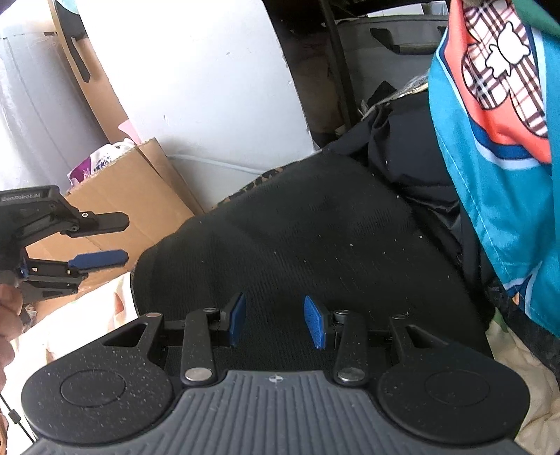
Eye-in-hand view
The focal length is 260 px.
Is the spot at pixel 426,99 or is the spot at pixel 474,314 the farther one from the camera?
The spot at pixel 426,99
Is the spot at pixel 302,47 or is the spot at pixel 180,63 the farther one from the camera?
The spot at pixel 302,47
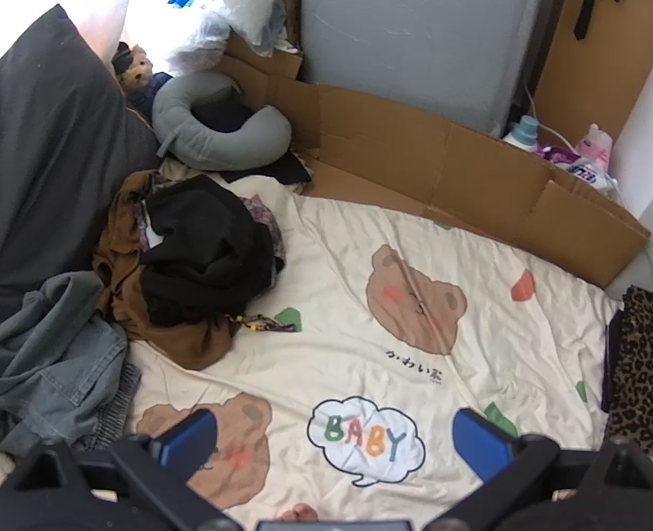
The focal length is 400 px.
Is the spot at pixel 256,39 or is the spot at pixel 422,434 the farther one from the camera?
The spot at pixel 256,39
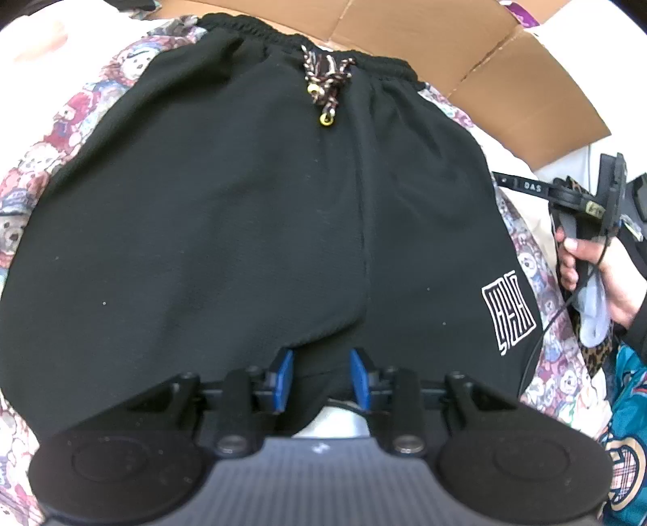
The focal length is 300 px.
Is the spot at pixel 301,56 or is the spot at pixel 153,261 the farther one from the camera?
The spot at pixel 301,56
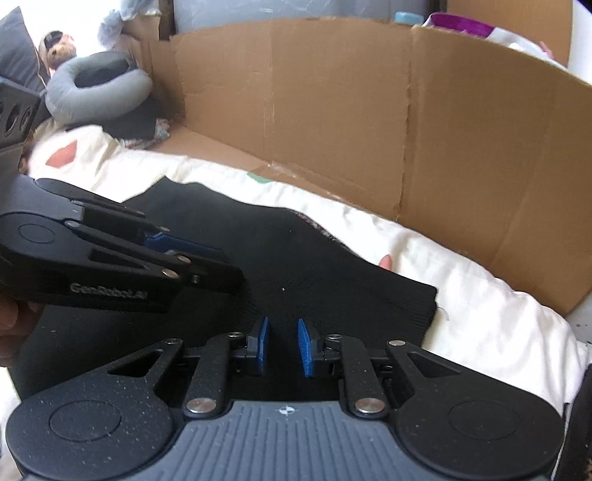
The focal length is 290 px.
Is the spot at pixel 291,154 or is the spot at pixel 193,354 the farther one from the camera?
The spot at pixel 291,154
